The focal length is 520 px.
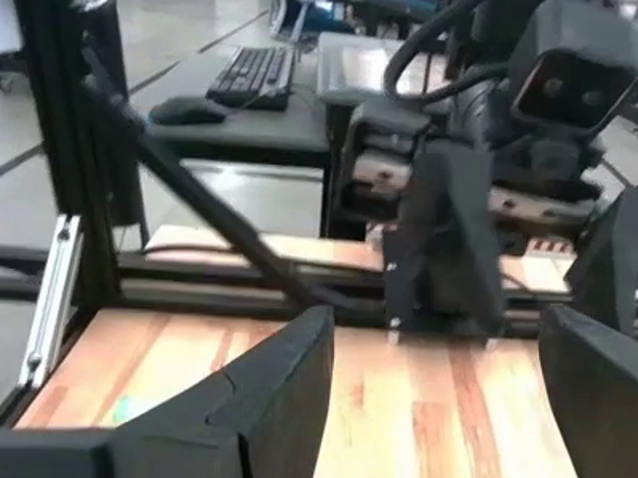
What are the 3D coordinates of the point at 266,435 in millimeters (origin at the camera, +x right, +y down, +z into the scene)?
(-7, 25, 67)

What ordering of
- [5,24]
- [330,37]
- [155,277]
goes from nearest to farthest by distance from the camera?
[155,277], [330,37], [5,24]

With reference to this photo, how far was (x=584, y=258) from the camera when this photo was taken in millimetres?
227

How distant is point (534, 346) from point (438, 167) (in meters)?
0.402

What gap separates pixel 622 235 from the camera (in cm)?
20.4

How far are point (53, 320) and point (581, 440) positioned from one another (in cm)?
50.3

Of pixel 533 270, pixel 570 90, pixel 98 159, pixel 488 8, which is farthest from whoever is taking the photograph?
pixel 533 270

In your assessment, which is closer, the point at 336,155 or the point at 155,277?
the point at 155,277

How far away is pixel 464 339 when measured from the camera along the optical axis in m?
0.547

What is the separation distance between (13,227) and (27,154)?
2.396 feet

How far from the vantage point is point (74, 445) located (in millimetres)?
38

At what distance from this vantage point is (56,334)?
1.642 ft

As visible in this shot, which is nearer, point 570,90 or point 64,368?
point 570,90

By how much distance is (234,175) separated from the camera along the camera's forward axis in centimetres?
285.9

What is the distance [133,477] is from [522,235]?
245 mm

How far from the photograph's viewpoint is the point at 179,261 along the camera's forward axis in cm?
62.5

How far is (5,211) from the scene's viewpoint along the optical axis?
95.36 inches

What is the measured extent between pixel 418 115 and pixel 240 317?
15.21 inches

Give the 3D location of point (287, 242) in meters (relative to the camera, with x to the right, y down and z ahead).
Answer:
(-0.039, 0.004, 0.693)

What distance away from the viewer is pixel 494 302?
184 mm

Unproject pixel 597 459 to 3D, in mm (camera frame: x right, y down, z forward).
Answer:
(44, 35, 76)

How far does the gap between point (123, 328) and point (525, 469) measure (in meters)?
0.403

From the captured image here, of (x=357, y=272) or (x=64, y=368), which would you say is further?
(x=357, y=272)
